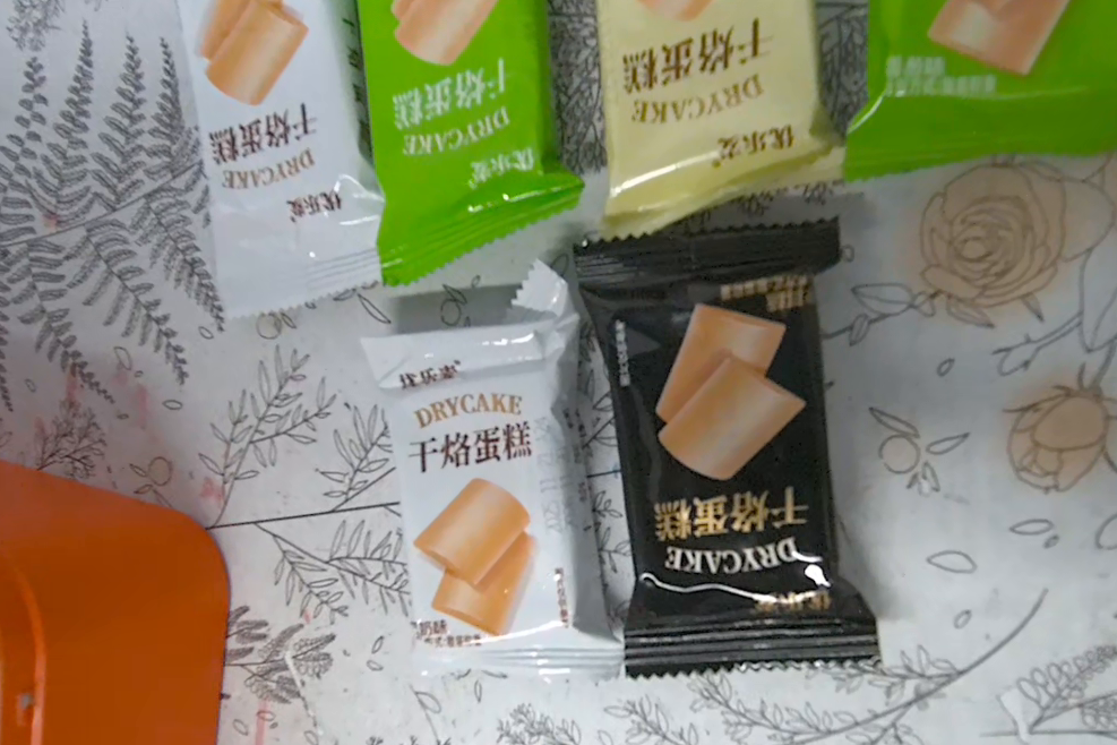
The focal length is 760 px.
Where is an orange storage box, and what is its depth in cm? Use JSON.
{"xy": [66, 589], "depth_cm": 17.4}
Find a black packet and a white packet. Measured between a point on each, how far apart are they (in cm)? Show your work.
Black packet: at (745, 593), depth ~ 15.6 cm
White packet: at (473, 386), depth ~ 17.1 cm
Difference in the image plane ~ 7.1 cm
Depth difference = 17.1 - 15.6 = 1.5 cm
Total distance = sqrt(difference in the image plane**2 + depth difference**2) = sqrt(7.1**2 + 1.5**2) = 7.3 cm
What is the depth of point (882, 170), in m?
0.145
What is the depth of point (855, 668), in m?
0.164
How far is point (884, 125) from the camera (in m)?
0.138
